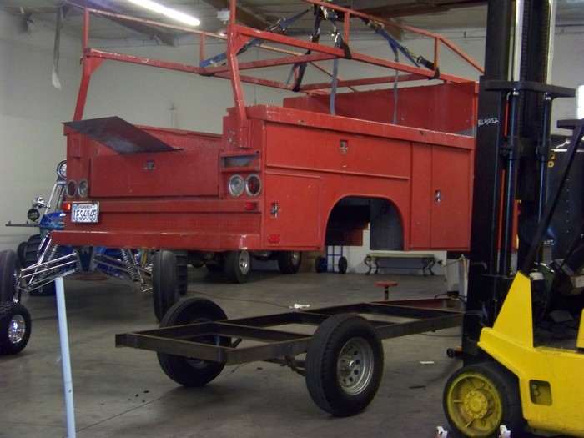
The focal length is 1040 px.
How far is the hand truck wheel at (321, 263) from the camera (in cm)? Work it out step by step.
Edges: (320, 255), (320, 273)
True size ≈ 32.4 cm
Size in pixels = 273 - 255 = 18 px
Depth = focal length × true size / size in pixels = 1040 × 32.4 / 18 = 1872.0 cm
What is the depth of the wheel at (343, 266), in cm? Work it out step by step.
Edges: (342, 256), (342, 273)
True size ≈ 33.0 cm
Size in pixels = 273 - 256 = 17 px
Depth = focal length × true size / size in pixels = 1040 × 33.0 / 17 = 2018.8 cm
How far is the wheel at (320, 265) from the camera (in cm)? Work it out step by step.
Edges: (320, 255), (320, 273)
True size ≈ 32.0 cm
Size in pixels = 273 - 255 = 18 px
Depth = focal length × true size / size in pixels = 1040 × 32.0 / 18 = 1848.9 cm
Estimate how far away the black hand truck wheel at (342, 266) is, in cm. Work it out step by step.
Edges: (342, 256), (342, 273)
True size ≈ 33.0 cm
Size in pixels = 273 - 256 = 17 px
Depth = focal length × true size / size in pixels = 1040 × 33.0 / 17 = 2018.8 cm
